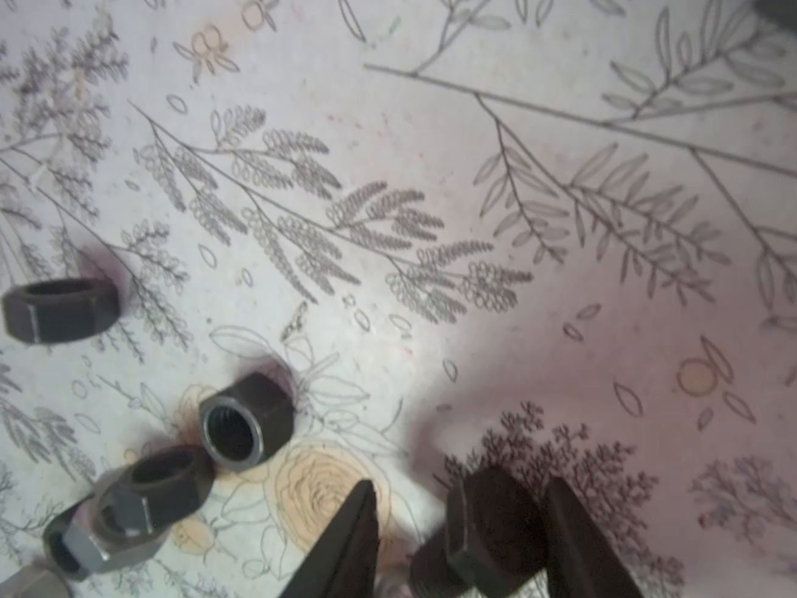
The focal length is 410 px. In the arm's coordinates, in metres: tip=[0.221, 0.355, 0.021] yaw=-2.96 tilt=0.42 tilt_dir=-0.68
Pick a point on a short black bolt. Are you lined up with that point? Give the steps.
Short black bolt: pixel (490, 538)
Going straight down, the gripper lands at: (455, 505)
Error right in the image ≈ 0.010 m
Error up in the image ≈ -0.003 m
Image right, in the arm's axes = (cos(yaw), sin(yaw)) = (cos(-2.96), sin(-2.96)) = (-0.984, -0.181)
Image up, in the arm's axes = (-sin(yaw), cos(yaw)) = (0.181, -0.984)
Move = error right · image right + error up · image up = 0.010 · (-0.984, -0.181) + (-0.003) · (0.181, -0.984) = (-0.010, 0.001) m
Goal = tip + move = (0.221, 0.355) + (-0.010, 0.001) = (0.211, 0.356) m
Distance to move = √((-0.010)² + 0.001²) = 0.010 m
Lined up (within 0.02 m)? 0.010 < 0.02, so yes
